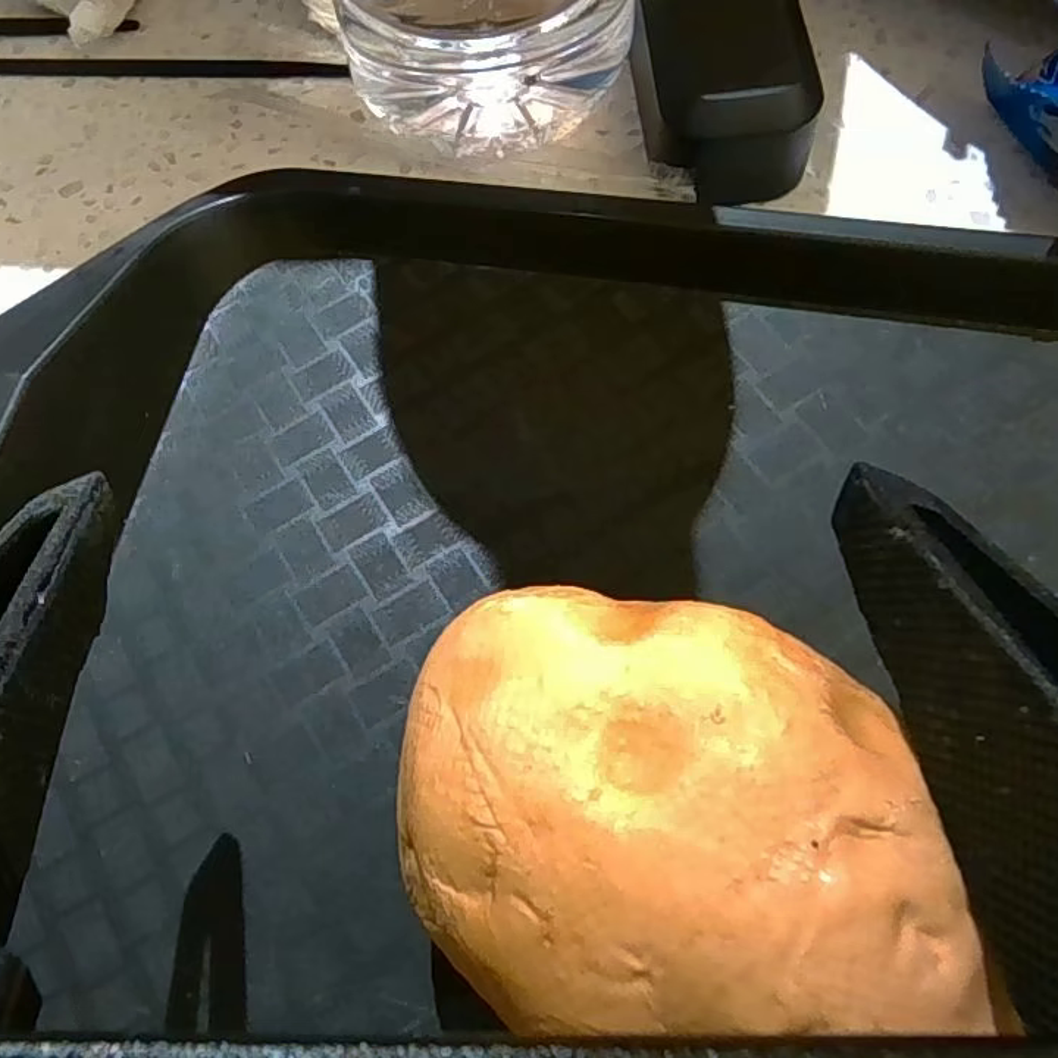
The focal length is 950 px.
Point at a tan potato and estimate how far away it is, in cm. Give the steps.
Pixel: (679, 869)
Opposite edges: (398, 811), (935, 811)
Size in the image = 935 - 398 = 537 px
Actual size ≈ 6.3 cm
Distance from the camera = focal length × actual size / size in the image = 950 × 6.3 / 537 = 11.1 cm
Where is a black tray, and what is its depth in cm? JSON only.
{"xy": [529, 387], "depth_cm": 19.5}
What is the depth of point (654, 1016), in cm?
10.2
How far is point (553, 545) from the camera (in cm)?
17.9
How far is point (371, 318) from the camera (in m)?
0.209
